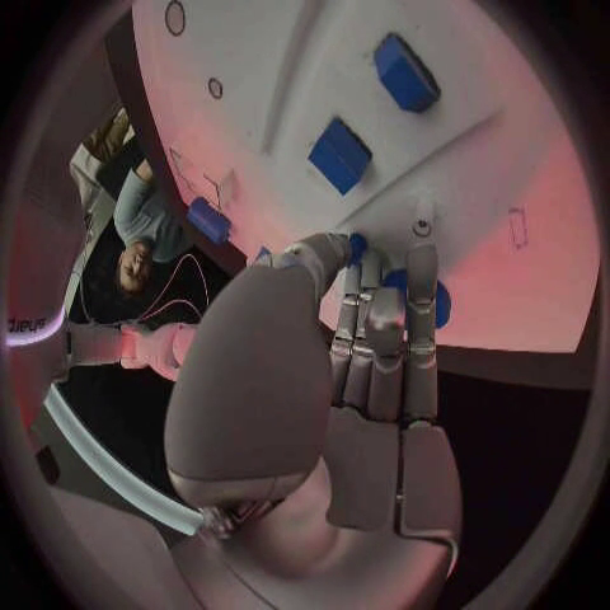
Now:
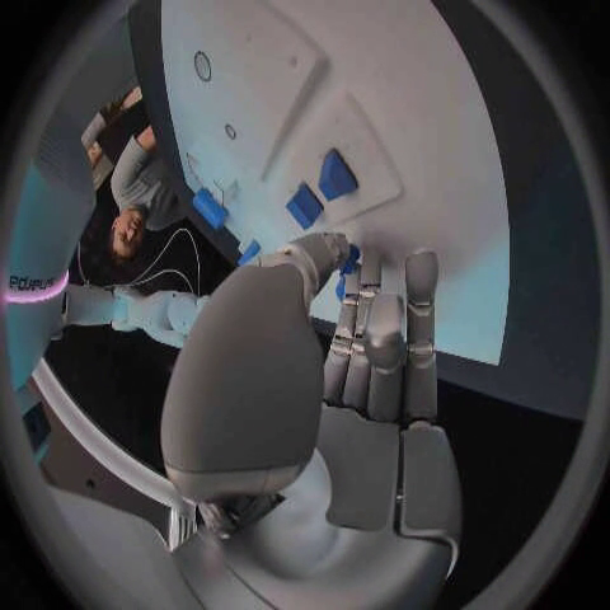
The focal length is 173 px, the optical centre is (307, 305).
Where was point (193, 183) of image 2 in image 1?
[186, 193]
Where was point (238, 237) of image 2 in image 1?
[244, 250]
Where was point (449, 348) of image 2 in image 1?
[521, 343]
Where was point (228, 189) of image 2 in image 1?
[223, 184]
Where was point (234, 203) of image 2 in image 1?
[235, 207]
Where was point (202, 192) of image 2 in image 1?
[197, 202]
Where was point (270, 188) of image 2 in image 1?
[278, 160]
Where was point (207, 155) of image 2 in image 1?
[195, 147]
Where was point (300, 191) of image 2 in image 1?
[332, 129]
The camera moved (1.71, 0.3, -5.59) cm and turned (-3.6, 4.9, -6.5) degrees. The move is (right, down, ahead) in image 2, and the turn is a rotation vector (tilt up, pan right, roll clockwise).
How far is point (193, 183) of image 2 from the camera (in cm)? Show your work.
Same point in image 1: (186, 193)
Lens distortion: too large to triangulate
Depth ~ 26.5 cm
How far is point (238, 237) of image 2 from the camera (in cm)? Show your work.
Same point in image 1: (244, 250)
Lens distortion: too large to triangulate
Depth ~ 32.0 cm
